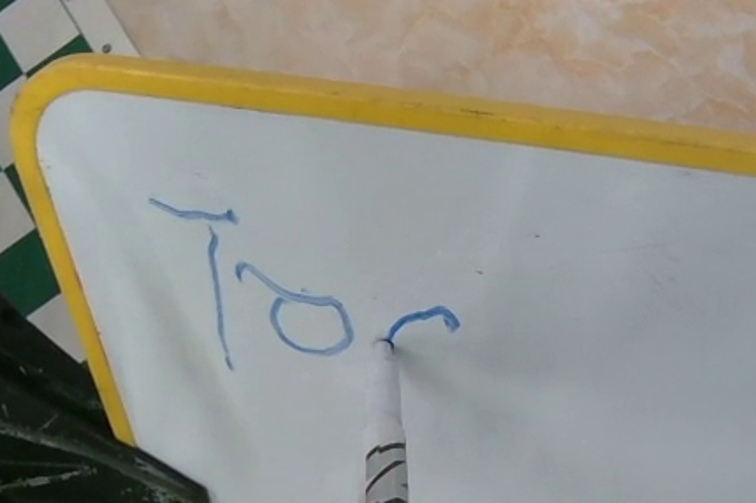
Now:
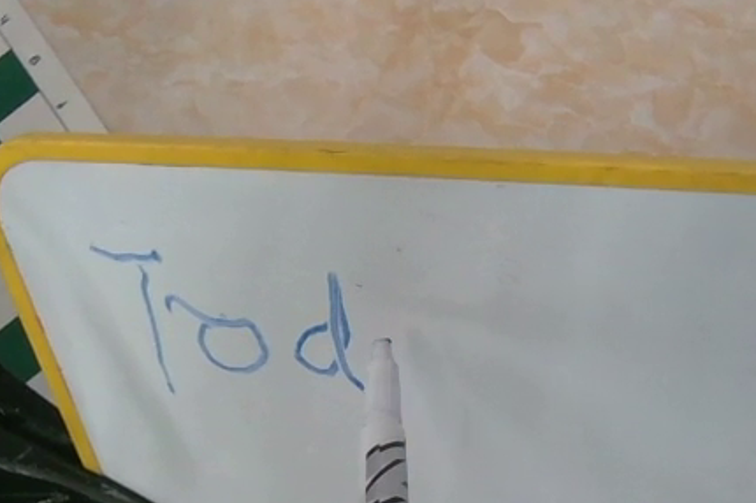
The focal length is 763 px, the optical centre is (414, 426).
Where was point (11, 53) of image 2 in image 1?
out of view
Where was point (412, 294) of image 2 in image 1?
[541, 286]
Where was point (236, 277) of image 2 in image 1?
[327, 248]
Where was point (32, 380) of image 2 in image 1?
[46, 316]
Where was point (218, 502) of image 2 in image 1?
[268, 485]
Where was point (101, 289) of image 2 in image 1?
[158, 248]
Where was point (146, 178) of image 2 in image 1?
[231, 123]
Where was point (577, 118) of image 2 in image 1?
[659, 58]
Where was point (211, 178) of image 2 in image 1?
[315, 130]
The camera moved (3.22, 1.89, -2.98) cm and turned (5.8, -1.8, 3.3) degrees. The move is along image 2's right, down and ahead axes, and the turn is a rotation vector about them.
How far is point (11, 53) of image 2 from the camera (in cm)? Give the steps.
Match in image 1: out of view, so can't triangulate
Depth by eye ~ 46.3 cm
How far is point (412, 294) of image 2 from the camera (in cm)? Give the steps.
Match in image 1: (541, 286)
Lens distortion: small
With the camera's turn undone = (541, 286) rotated by (-5.8, 1.8, -3.3) degrees = (558, 356)
Shift in x = 558 - 412 = 146 px
Pixels from centre = 558 - 414 = 144 px
Depth = (focal length * move right - pixels from centre * move ahead) / shift = (763 * 3.22 - 144 * (-2.98)) / 146 = (2456.86 - (-429.12)) / 146 = 2885.98 / 146 = 19.8 cm
